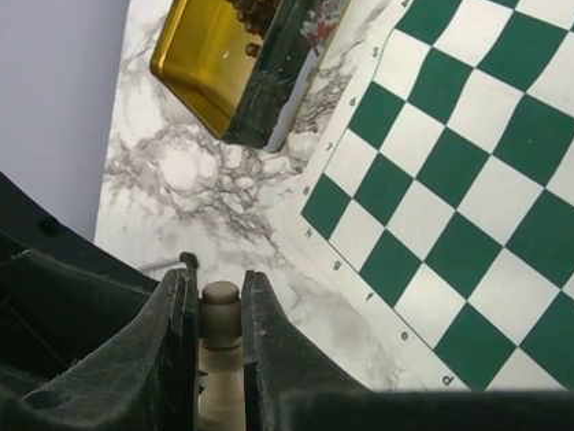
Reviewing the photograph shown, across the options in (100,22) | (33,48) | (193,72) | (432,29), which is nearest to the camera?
(432,29)

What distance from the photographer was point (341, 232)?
419 millimetres

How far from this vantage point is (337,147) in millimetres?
433

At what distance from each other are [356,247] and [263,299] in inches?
11.56

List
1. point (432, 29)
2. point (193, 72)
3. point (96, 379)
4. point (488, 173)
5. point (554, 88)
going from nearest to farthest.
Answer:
1. point (96, 379)
2. point (554, 88)
3. point (488, 173)
4. point (432, 29)
5. point (193, 72)

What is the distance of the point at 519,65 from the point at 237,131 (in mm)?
204

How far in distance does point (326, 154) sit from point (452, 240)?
0.13 meters

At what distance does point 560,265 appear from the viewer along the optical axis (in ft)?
1.00

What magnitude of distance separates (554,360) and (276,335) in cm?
24.7

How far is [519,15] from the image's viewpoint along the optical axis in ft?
1.10

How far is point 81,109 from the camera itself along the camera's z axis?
2.577ft

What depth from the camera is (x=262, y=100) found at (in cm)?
45.0

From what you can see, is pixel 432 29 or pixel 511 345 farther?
pixel 432 29

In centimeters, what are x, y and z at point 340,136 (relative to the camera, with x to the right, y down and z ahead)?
(3.8, -5.7, 43.2)

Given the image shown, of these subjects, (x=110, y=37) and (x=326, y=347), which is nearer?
(x=326, y=347)

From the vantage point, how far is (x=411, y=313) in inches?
14.47

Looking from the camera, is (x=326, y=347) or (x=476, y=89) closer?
(x=476, y=89)

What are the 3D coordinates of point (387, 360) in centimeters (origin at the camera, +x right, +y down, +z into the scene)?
(6.2, 9.0, 37.8)

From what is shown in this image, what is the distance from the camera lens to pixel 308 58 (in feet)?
1.49

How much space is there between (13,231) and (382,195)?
26.4cm

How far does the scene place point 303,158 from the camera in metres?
0.46

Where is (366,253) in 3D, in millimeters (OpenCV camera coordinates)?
(52, 25, 401)

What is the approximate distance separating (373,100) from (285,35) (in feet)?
0.27
